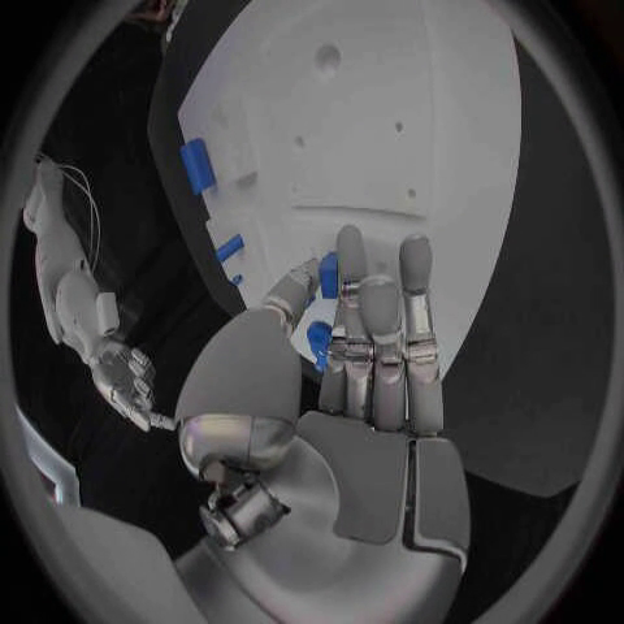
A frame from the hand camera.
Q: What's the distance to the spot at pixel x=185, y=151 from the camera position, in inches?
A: Roughly 6.1 in from the viewpoint.
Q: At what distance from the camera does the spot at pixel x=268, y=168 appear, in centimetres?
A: Depth: 13.9 cm.
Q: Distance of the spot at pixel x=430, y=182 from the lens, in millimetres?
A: Depth: 78 mm.
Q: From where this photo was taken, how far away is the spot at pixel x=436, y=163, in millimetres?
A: The spot at pixel x=436, y=163 sits about 74 mm away.
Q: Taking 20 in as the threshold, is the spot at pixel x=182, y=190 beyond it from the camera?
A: nope
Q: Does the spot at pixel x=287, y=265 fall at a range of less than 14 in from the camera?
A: yep
